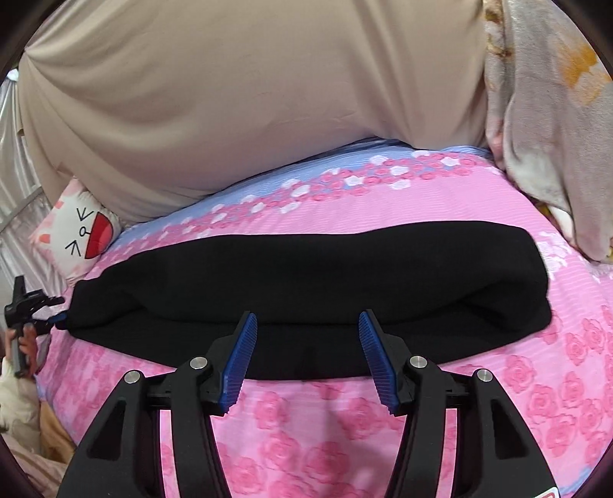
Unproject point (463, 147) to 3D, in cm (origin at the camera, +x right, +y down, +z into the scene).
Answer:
(33.6, -23.6, 38.6)

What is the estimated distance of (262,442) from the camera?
0.14 m

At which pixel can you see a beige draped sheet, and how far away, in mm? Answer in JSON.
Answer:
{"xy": [249, 95], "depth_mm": 386}

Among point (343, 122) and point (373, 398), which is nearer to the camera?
point (373, 398)

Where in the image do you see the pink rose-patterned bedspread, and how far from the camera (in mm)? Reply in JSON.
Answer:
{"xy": [344, 429], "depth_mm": 140}

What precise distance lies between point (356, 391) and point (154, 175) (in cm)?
67.2

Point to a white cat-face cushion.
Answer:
(76, 233)

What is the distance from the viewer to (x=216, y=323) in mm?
242

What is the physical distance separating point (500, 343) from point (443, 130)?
0.43 m

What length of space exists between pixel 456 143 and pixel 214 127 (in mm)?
521

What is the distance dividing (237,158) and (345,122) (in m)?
0.26

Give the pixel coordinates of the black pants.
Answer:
(306, 290)

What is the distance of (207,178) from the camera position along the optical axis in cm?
55.6

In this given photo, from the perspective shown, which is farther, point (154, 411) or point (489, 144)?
point (489, 144)

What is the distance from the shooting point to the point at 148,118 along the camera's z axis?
394mm

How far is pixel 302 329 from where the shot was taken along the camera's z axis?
21.2 centimetres

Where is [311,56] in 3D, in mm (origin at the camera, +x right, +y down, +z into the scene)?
(11, -385, 335)

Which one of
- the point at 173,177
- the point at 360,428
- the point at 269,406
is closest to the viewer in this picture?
the point at 360,428

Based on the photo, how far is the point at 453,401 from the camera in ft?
0.20

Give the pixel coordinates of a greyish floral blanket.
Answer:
(548,115)

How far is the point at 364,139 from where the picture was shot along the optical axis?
1.654ft

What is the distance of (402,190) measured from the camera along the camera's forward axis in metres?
0.36
